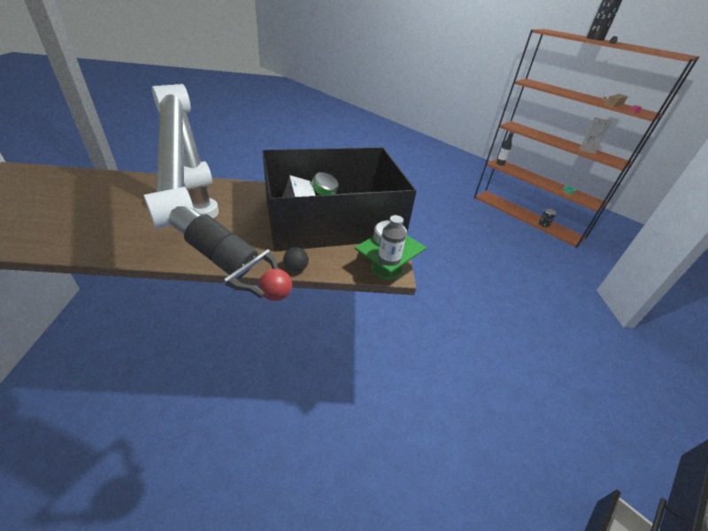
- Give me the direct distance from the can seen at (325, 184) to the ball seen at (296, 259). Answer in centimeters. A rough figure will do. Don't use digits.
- Thirty-three centimetres.
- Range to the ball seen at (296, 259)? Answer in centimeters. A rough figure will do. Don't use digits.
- Ninety centimetres.
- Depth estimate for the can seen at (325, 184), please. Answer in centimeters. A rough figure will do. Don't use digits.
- One hundred twelve centimetres.
